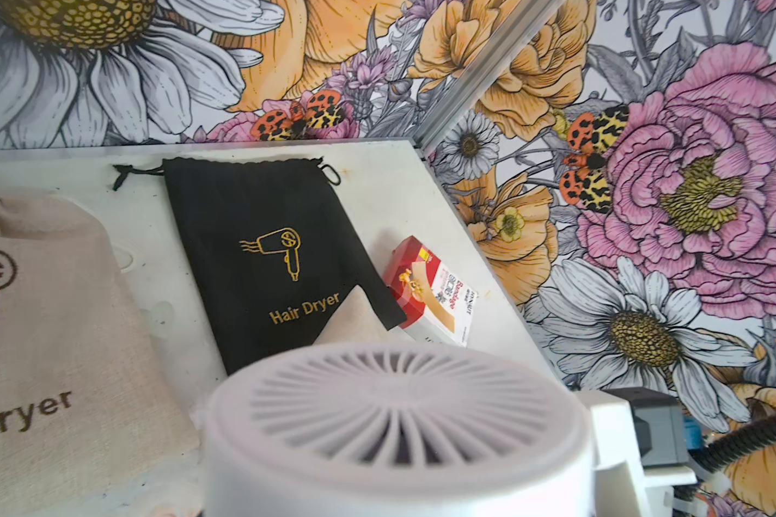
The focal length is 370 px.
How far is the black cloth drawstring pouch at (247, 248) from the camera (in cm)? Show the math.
Real size ≈ 20.1 cm
Endpoints: (194, 278), (339, 200)
Size in the image = √((339 − 194)² + (278 − 200)²) = 165 px
Distance = focal length × real size / size in the image = 370 × 20.1 / 165 = 45.1 cm
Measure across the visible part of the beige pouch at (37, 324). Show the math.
Real size ≈ 19.7 cm
Endpoints: (35, 197), (41, 506)
Size in the image = √((41 − 35)² + (506 − 197)²) = 309 px
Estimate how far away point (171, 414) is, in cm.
26.9
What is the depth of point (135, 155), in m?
0.39
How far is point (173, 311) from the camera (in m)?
0.34
